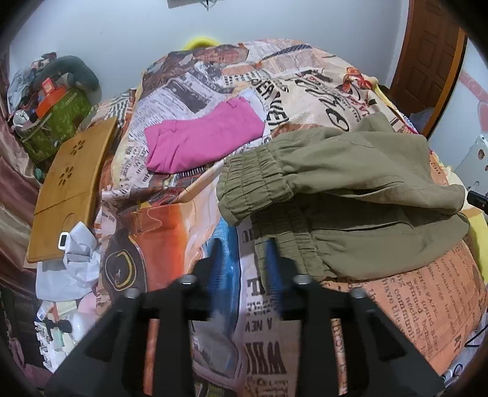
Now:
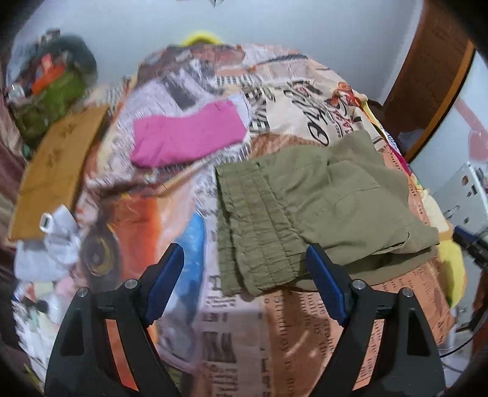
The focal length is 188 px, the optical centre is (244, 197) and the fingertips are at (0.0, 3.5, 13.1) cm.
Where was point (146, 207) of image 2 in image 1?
[168, 214]
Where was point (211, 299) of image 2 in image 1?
[251, 306]
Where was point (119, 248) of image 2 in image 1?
[142, 260]
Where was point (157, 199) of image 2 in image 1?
[180, 205]
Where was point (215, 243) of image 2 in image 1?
[250, 243]
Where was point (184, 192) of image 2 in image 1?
[208, 194]
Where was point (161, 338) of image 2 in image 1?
[196, 353]
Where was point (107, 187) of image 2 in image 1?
[123, 197]
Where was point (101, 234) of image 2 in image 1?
[122, 247]
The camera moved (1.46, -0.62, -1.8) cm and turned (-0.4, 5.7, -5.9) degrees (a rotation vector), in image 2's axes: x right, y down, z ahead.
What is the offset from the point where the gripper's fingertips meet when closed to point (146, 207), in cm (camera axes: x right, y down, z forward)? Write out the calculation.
Same point in image 1: (168, 214)
Lens distortion: too large to triangulate
Depth by eye ≈ 28.4 cm
Right of the camera ≈ -16.6 cm
Down from the camera ≈ 1.8 cm
From the fingertips = (right, down, depth) - fingertips = (-16.6, 1.8, 28.4) - (0.0, 3.5, 13.1) = (-16.6, -1.7, 15.3) cm
Would the fingertips close on that exact spot? no
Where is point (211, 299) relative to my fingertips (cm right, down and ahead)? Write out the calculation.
Same point in image 1: (251, 306)
Lens distortion: too large to triangulate
Depth by eye ≈ 16.7 cm
Right of the camera ≈ -3.4 cm
Down from the camera ≈ 10.3 cm
From the fingertips = (right, down, depth) - fingertips = (-3.4, 10.3, 16.7) - (0.0, 3.5, 13.1) = (-3.4, 6.8, 3.6) cm
Would the fingertips close on that exact spot? no
